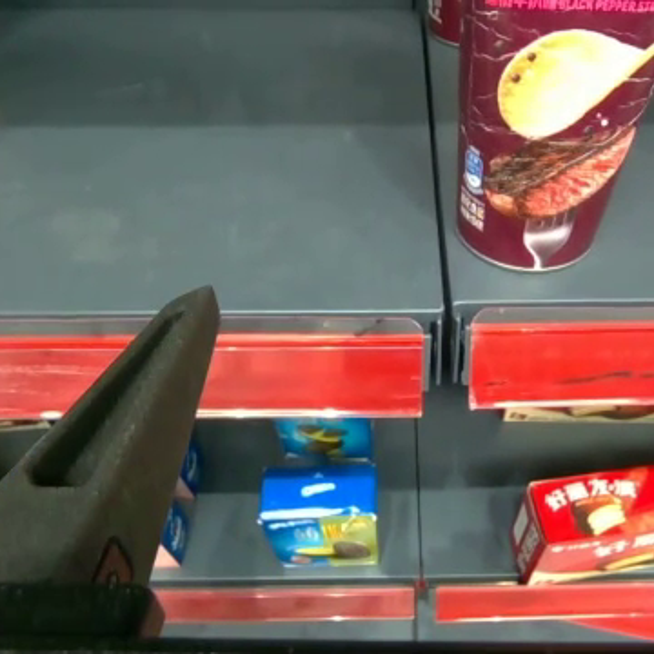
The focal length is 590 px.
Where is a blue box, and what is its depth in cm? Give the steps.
Pixel: (320, 500)
Opposite edges: (260, 518), (374, 514)
Apparent span = √((374 − 260)² + (518 − 514)²) = 114 px
Actual span ≈ 8.8 cm
Distance = focal length × actual span / apparent span = 590 × 8.8 / 114 = 45.5 cm
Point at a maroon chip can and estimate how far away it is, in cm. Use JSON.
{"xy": [562, 57], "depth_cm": 18.6}
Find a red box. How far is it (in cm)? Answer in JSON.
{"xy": [631, 518], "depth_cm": 47.5}
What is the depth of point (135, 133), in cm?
32.3
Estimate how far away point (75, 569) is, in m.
0.068
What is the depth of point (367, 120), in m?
0.326
